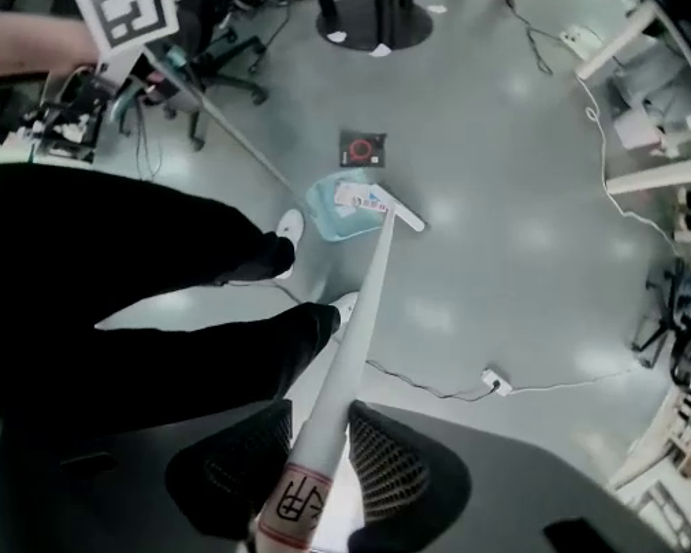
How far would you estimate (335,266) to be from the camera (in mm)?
849

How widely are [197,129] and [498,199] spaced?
149.3 cm

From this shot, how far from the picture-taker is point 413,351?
2.789 ft

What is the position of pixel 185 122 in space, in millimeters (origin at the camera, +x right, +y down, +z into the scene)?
(-882, -935, 850)

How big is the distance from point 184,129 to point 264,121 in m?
0.56

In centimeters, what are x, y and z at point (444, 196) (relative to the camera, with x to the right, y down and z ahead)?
(38.8, -31.5, 77.2)

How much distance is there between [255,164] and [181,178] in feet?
1.60

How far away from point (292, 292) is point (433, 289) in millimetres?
591

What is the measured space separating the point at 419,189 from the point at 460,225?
0.21 metres

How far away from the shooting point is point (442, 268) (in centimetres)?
80.2

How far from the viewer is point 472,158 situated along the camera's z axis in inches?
29.16

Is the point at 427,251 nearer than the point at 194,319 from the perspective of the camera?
Yes

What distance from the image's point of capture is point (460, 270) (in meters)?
0.80

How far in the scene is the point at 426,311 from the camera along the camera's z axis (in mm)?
827

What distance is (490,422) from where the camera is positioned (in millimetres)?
838

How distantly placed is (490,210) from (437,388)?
0.80 m

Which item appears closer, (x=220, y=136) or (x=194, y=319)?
(x=220, y=136)

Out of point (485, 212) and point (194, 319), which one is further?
point (194, 319)

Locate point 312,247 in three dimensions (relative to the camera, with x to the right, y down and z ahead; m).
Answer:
(-0.135, -0.124, 0.852)

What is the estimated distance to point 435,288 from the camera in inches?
32.04

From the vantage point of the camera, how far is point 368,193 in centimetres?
79.1
